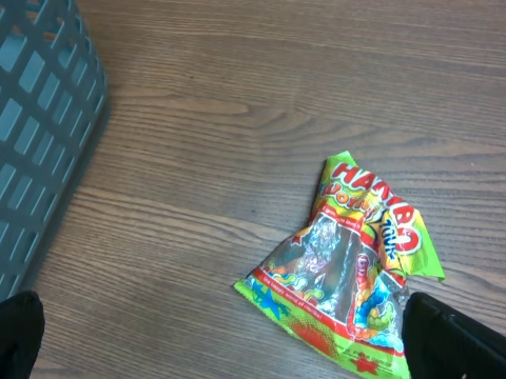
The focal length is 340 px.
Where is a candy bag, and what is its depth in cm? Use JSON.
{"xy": [326, 285], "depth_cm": 26.5}
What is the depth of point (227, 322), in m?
0.299
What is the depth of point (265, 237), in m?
0.318
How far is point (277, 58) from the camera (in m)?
0.378
